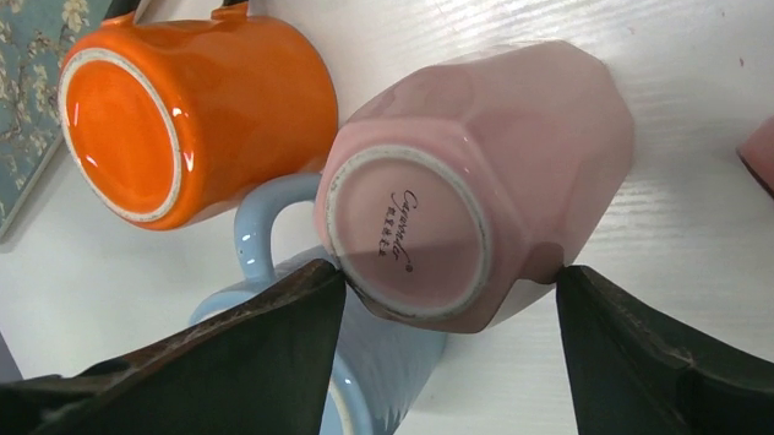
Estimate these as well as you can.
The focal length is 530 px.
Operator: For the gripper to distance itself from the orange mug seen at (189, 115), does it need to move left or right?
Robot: Right.
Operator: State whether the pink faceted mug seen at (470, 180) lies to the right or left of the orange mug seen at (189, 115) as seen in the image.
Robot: Right.
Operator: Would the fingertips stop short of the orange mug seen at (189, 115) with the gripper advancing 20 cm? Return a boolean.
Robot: False
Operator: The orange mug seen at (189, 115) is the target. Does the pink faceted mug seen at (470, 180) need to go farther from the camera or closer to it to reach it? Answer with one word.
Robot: Farther.
